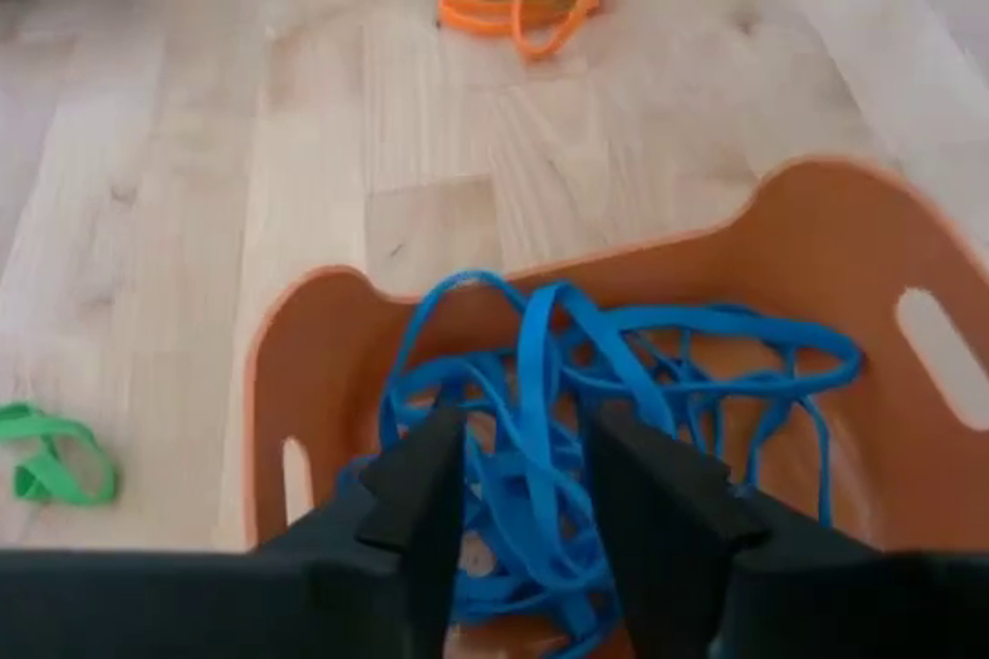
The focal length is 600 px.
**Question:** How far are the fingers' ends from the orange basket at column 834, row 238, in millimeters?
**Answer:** 98 millimeters

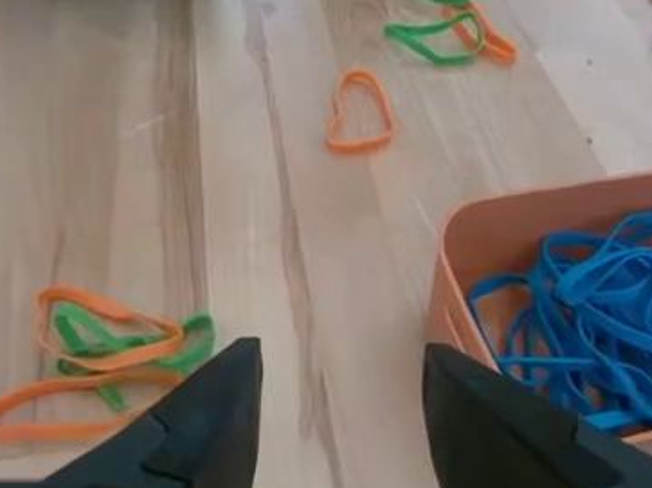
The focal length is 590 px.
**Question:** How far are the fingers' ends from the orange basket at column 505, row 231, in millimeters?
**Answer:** 173 millimeters

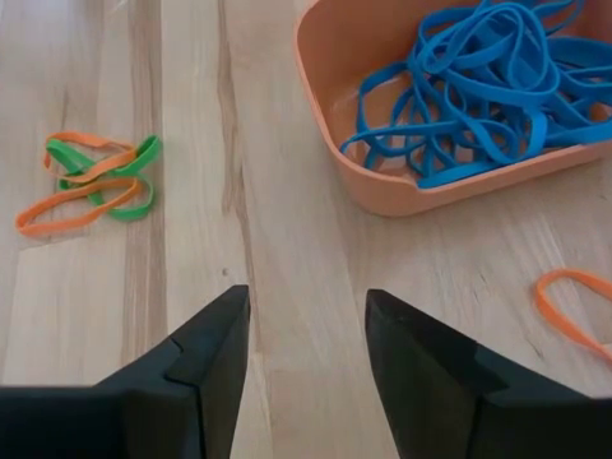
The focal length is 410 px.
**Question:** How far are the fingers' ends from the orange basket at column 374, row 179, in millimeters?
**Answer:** 64 millimeters

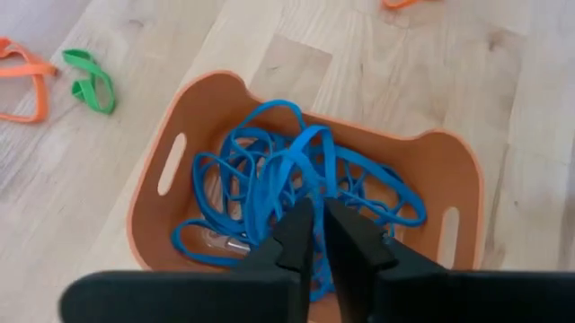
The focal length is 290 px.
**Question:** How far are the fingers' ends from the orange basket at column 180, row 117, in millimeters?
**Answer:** 85 millimeters

